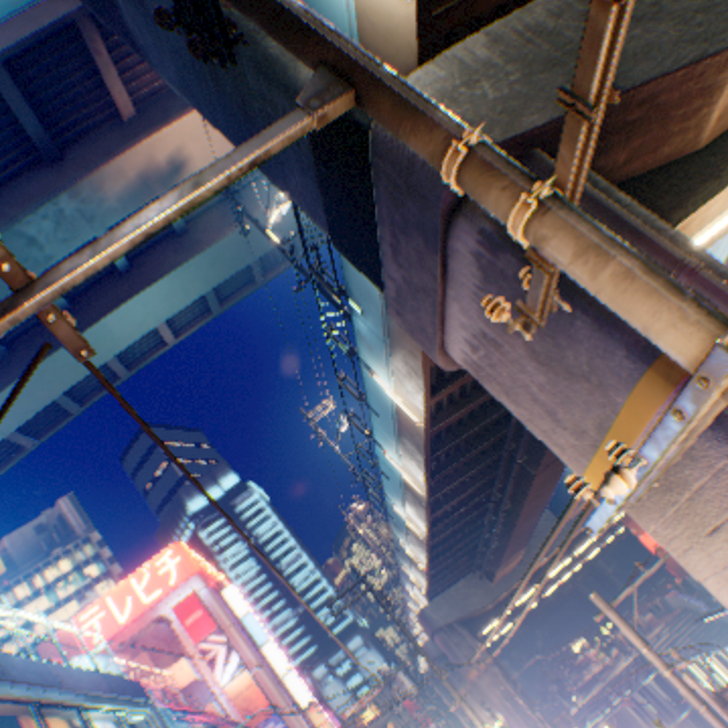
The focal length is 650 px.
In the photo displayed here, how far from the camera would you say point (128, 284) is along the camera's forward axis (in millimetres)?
26353

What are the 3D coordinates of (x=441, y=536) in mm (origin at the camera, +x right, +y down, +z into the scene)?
(3107, 7119, 25628)

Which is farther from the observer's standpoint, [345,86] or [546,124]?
[546,124]

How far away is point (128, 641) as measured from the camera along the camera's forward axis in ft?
180

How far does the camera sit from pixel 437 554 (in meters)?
28.8

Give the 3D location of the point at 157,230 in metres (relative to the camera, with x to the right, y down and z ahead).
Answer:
(-0.88, -0.54, 2.85)

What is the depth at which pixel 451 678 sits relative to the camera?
4568 cm

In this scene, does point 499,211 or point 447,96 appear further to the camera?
point 447,96

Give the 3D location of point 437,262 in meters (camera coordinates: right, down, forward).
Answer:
(0.90, -1.19, 8.48)

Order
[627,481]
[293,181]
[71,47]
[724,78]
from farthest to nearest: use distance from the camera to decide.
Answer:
1. [71,47]
2. [293,181]
3. [724,78]
4. [627,481]

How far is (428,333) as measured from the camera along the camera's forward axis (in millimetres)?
10033

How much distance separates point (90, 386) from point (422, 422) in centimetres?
2001

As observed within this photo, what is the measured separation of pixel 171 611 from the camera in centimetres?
5814

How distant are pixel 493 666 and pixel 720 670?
10864mm

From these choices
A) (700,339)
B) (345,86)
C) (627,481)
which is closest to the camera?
(700,339)

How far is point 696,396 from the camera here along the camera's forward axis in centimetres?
217

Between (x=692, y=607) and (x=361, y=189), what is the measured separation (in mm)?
37474

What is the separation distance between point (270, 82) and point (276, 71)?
26 centimetres

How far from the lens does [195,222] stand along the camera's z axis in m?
27.8

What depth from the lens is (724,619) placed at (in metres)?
34.5

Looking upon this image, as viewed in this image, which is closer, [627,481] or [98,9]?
[627,481]

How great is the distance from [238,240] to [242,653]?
1668 inches

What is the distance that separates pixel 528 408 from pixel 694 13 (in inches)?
188
